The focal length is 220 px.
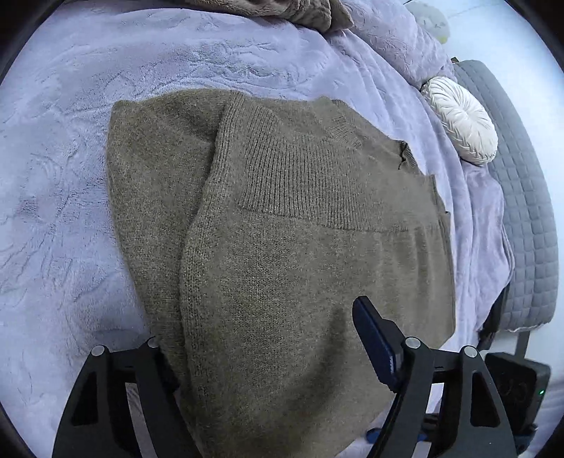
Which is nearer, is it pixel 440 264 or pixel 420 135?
pixel 440 264

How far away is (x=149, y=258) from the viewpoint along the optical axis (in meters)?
0.085

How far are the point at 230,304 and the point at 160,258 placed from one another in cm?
3.9

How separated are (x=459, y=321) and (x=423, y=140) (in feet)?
1.344

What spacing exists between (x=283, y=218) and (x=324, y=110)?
114 mm

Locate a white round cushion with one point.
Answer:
(461,120)

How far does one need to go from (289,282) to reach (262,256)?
0.067 ft

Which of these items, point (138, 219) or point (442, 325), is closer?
point (138, 219)

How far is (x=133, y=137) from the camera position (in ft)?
0.267

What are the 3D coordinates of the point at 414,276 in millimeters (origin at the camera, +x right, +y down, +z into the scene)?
(136, 38, 193)

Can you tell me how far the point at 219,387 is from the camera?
0.083 m

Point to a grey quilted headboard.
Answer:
(521, 211)

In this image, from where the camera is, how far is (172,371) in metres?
0.068

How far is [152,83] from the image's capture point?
9.0 cm

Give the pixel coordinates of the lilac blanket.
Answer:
[71,140]

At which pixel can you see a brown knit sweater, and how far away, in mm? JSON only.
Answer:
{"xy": [282, 218], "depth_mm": 121}

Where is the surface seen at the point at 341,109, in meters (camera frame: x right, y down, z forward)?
(0.055, -0.122, 0.174)

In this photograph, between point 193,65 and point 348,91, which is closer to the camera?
point 193,65

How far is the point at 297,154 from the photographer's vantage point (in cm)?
13.6

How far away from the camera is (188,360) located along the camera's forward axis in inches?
3.16

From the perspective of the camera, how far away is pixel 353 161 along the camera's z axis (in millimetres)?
168
